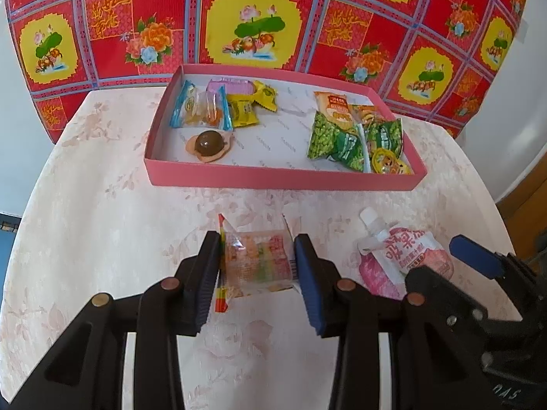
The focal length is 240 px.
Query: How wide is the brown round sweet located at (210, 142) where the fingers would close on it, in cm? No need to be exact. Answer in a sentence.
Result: The width across the brown round sweet located at (210, 142) works out to 3cm.
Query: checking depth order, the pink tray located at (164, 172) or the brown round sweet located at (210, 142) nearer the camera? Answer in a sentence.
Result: Between the pink tray located at (164, 172) and the brown round sweet located at (210, 142), the one more in the foreground is the pink tray.
